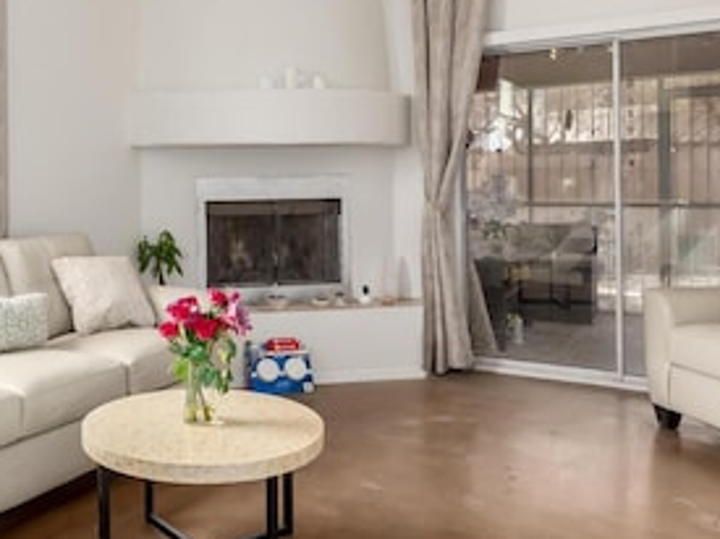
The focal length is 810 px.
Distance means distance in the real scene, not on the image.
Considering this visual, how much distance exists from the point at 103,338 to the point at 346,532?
4.13ft

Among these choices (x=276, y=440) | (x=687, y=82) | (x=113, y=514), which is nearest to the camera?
(x=276, y=440)

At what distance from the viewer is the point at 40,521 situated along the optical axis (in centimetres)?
270

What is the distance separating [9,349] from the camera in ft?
9.79

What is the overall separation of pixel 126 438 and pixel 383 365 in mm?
2839

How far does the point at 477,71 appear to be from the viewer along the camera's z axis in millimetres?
4992

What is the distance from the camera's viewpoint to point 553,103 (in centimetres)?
506

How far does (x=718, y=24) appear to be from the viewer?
15.2 ft

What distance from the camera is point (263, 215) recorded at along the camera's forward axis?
5.01 metres

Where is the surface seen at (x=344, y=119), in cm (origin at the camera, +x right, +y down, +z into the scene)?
(-11, -87, 470)

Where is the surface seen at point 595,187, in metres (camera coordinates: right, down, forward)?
(1.28, -0.49, 5.02)

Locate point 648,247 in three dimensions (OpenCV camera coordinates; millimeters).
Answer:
(1516, -149, 4971)

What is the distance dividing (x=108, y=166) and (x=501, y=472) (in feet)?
8.23

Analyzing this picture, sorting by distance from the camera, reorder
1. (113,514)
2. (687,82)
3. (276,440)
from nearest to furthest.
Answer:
(276,440)
(113,514)
(687,82)

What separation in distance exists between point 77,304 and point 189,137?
1365 millimetres

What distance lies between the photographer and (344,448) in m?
3.68

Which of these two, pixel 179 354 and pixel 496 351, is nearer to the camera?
pixel 179 354

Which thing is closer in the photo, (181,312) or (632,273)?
(181,312)

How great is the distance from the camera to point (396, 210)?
5332 millimetres

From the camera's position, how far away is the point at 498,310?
5.34 meters

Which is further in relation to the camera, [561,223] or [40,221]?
[561,223]

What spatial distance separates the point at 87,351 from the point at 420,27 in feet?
9.79

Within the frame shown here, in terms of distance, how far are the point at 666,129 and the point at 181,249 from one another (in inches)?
108
